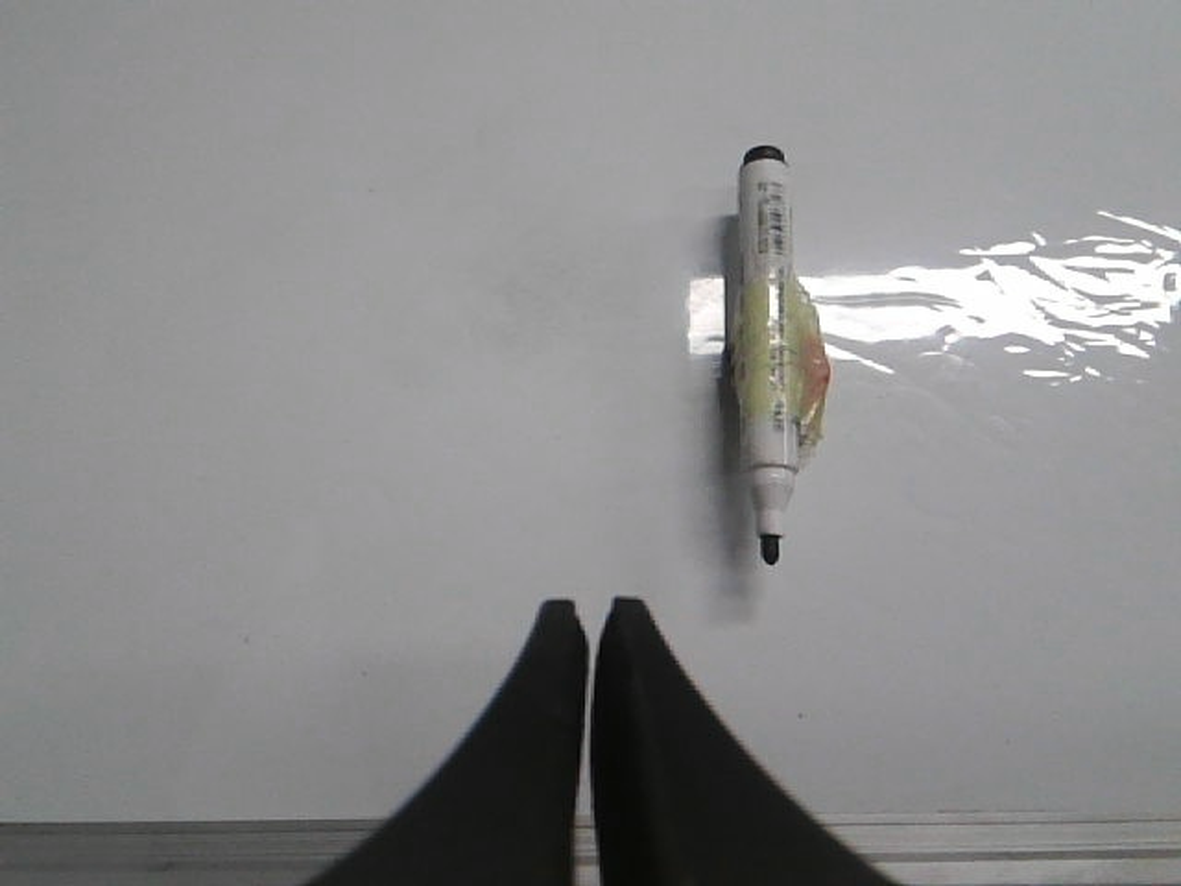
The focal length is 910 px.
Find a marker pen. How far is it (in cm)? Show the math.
Pixel: (775, 353)
Edges: (725, 363), (824, 346)
Size in pixels = sqrt((824 - 725)**2 + (363 - 346)**2) = 100 px
True size ~ 2.9 cm
Distance from the camera = focal length * true size / size in pixels = 910 * 2.9 / 100 = 26.4 cm
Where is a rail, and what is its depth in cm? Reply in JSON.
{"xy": [187, 848], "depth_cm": 24.8}
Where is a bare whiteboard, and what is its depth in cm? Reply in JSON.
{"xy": [279, 370], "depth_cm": 29.7}
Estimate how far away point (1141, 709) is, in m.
0.243
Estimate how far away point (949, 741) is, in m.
0.242
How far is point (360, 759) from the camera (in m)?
0.253
